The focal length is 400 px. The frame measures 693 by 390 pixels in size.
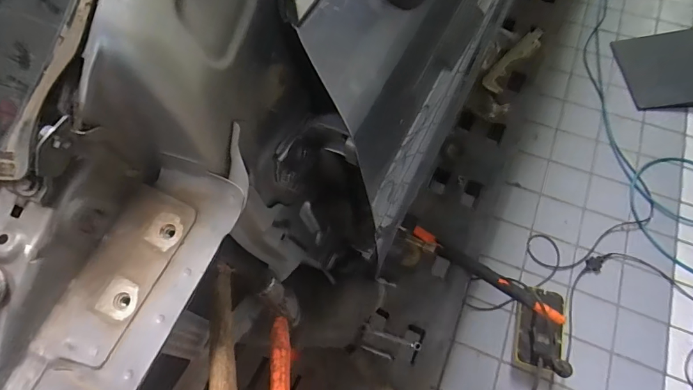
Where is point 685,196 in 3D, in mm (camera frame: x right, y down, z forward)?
(1581, 7, 1879)

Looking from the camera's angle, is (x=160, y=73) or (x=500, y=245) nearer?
(x=160, y=73)

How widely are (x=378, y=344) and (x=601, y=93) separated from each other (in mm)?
1935

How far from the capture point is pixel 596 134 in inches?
83.13

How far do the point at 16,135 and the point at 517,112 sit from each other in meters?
1.74

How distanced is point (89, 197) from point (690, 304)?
2.34 meters

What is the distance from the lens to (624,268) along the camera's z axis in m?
1.83

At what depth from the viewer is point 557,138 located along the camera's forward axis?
2.10 metres

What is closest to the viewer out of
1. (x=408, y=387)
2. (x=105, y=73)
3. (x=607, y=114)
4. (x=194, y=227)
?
(x=105, y=73)

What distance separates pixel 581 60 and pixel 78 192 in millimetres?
2738

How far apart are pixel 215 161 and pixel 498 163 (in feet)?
4.25

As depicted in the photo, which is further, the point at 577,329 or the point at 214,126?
the point at 577,329

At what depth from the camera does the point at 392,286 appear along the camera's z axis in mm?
1355

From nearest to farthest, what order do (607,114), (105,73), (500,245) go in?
(105,73)
(500,245)
(607,114)

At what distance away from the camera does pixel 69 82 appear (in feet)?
0.88

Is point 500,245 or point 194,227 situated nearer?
point 194,227

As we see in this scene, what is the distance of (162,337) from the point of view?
0.30m

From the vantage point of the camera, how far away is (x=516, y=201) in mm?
2031

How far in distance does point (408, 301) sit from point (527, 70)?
1.14 meters

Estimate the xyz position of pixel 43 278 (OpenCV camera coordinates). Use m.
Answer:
(-0.228, 0.063, 0.302)

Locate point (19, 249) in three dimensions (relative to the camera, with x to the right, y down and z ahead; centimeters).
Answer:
(-23.7, 4.0, 29.2)

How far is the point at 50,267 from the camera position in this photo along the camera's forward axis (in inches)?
12.01

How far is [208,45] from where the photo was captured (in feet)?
0.92
